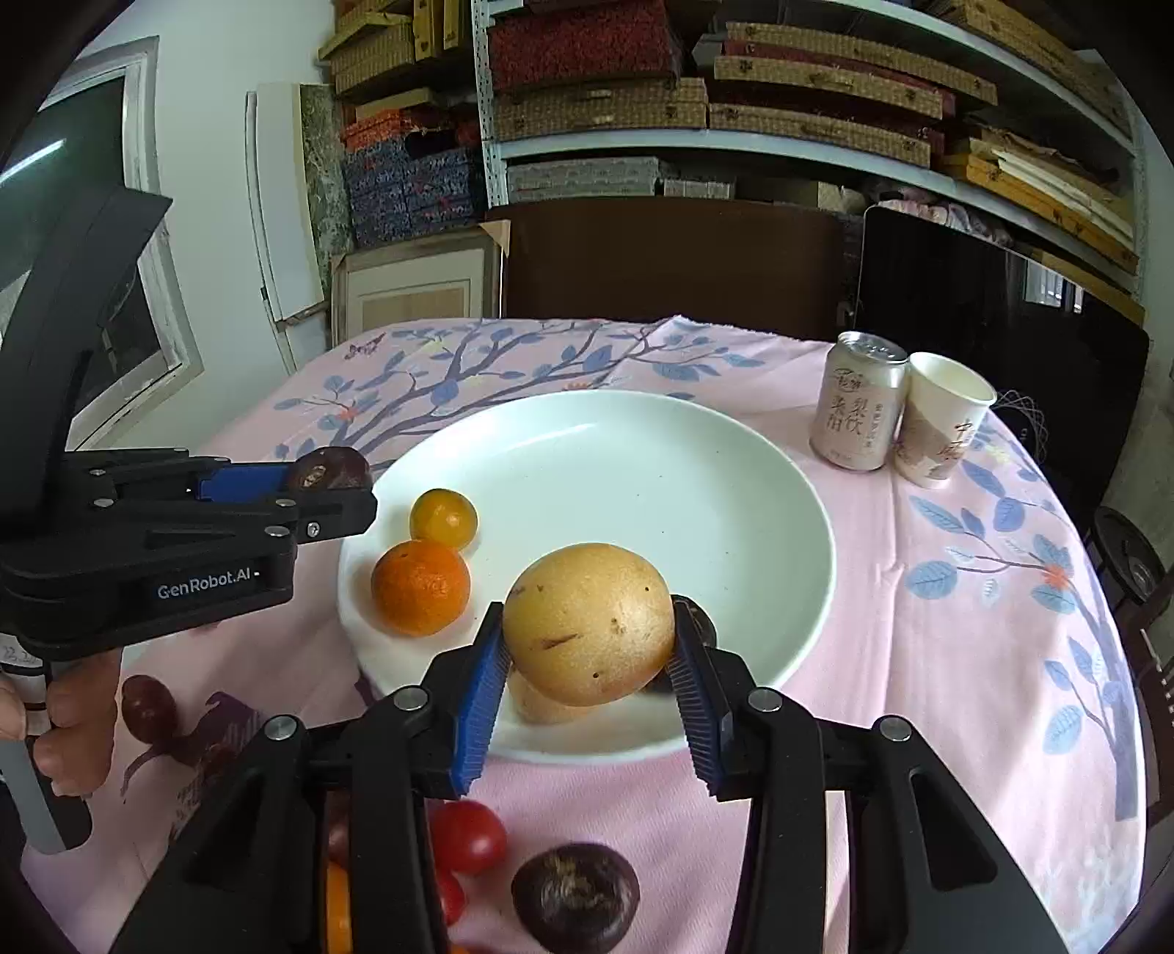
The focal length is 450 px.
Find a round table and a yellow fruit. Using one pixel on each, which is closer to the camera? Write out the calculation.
Round table: pixel (916, 630), depth: about 18.6 cm
Yellow fruit: pixel (588, 624), depth: about 9.5 cm
Comparison: 9.5 < 18.6
Answer: yellow fruit
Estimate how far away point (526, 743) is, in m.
0.14
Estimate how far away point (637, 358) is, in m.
0.43
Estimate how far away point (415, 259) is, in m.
1.08
